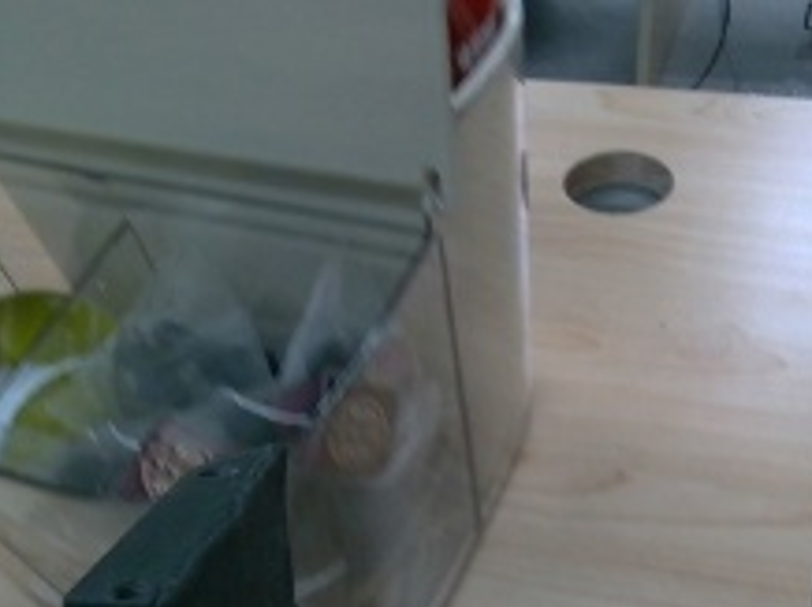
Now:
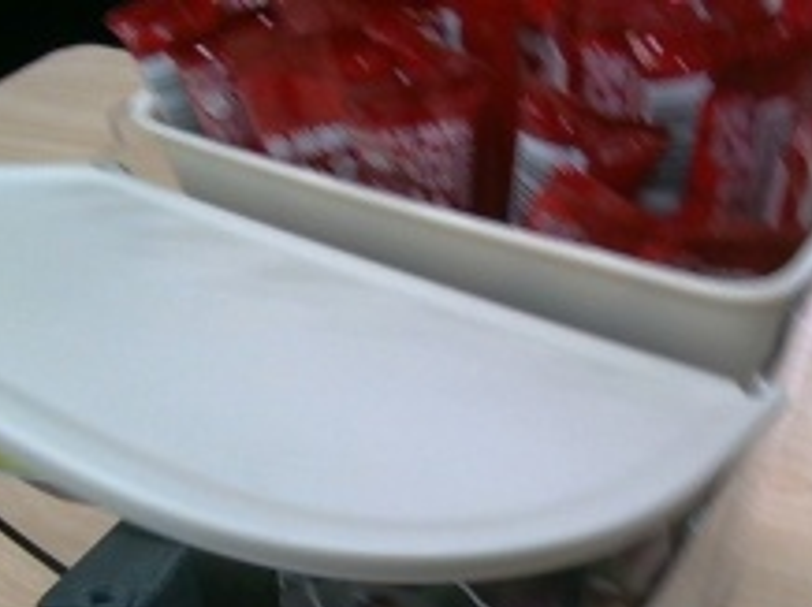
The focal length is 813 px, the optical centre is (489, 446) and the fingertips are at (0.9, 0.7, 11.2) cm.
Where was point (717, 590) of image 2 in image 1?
[502, 431]
